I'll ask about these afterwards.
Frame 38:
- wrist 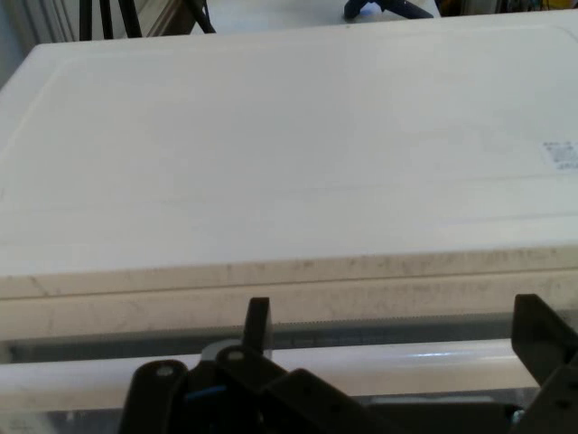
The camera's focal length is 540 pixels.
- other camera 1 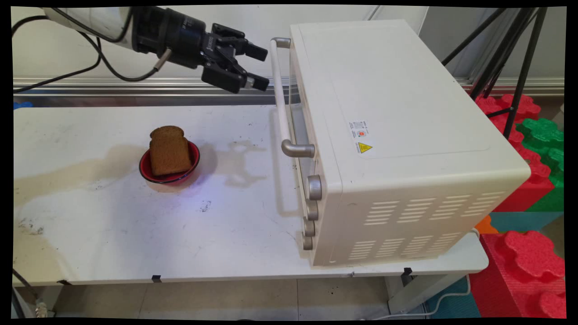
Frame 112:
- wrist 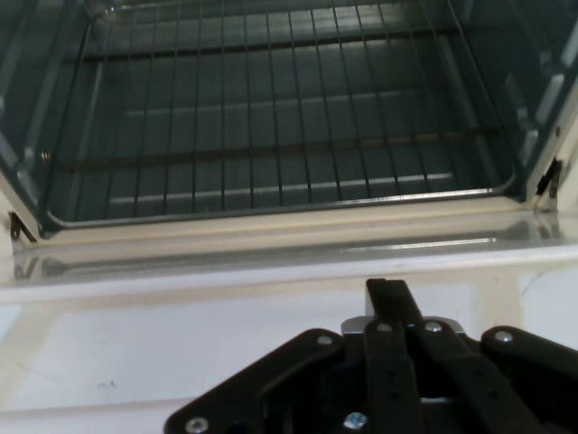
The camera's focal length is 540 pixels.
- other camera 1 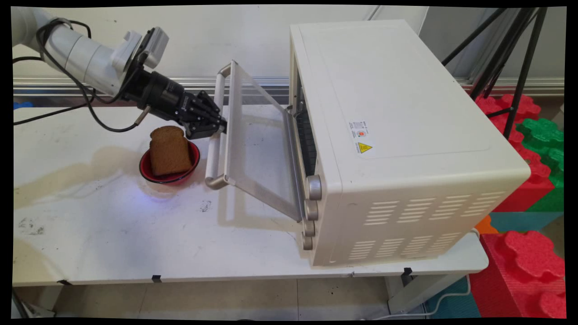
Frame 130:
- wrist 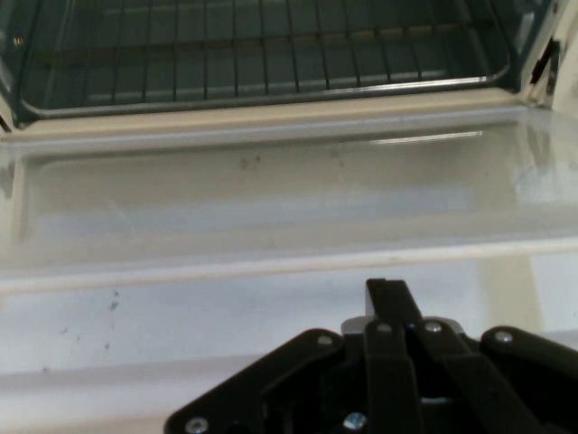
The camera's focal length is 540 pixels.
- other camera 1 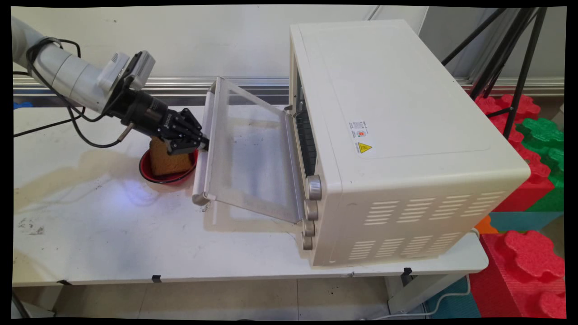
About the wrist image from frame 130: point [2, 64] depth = 38.3 centimetres
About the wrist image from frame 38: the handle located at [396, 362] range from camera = 24.5 centimetres
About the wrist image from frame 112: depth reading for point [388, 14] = 56.2 centimetres
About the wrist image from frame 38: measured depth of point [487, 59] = 42.3 centimetres
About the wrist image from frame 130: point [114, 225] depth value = 41.4 centimetres
